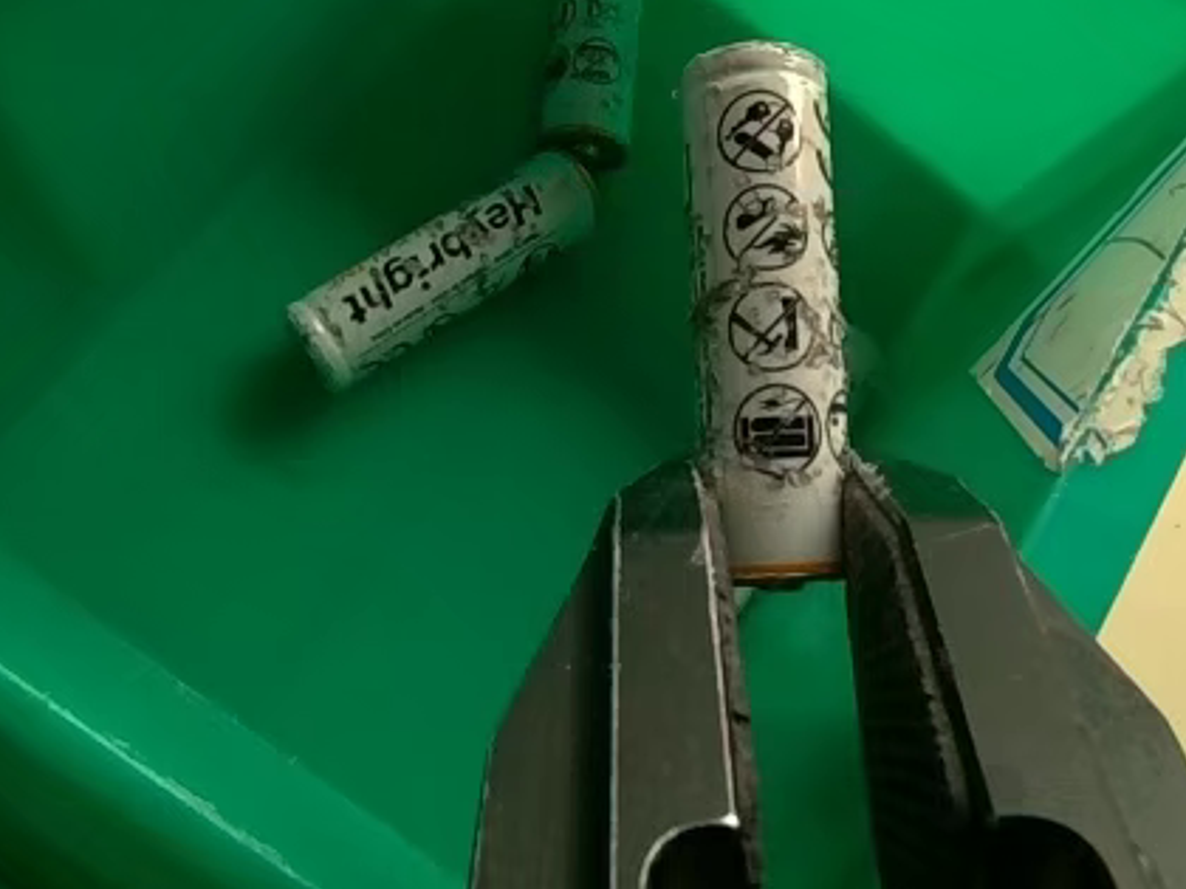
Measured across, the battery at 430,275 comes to 1.4 cm.
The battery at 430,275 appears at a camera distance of 16.2 cm.
